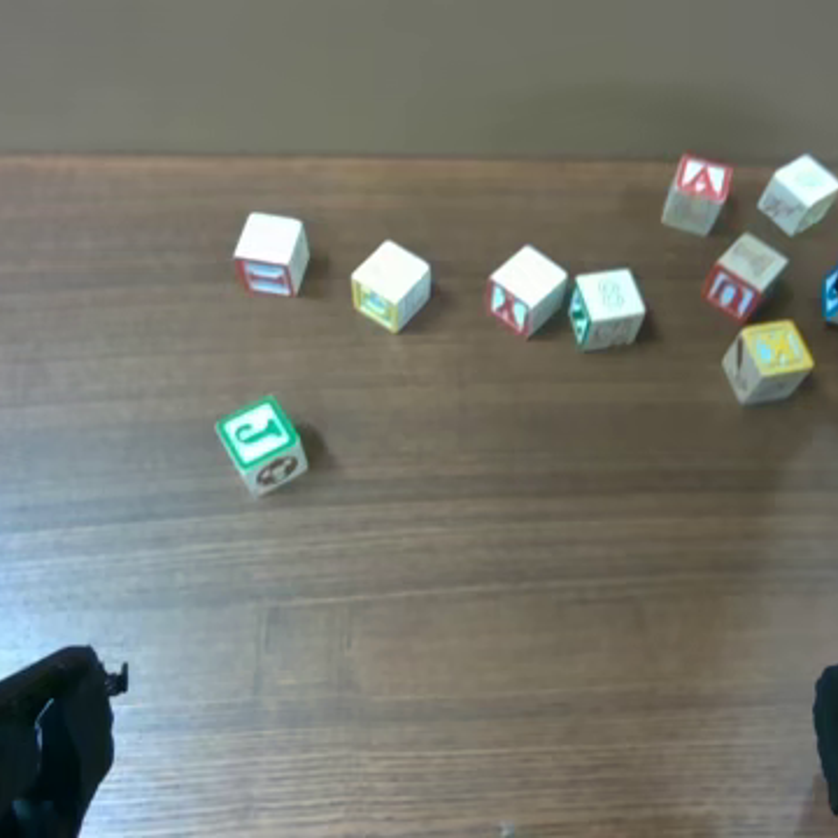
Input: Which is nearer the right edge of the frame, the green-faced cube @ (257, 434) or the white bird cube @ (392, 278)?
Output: the white bird cube
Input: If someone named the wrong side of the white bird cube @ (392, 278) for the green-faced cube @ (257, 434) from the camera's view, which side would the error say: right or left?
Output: right
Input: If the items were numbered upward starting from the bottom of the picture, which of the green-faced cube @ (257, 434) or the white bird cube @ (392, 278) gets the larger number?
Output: the white bird cube
